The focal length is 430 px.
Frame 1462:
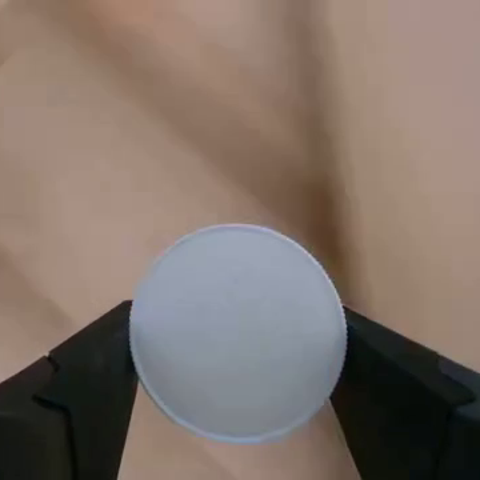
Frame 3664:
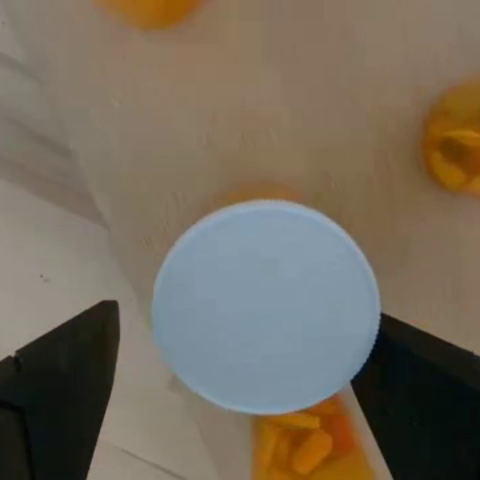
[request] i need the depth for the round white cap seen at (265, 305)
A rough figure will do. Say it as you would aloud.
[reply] eight centimetres
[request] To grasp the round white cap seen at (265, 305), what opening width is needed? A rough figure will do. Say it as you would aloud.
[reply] four centimetres
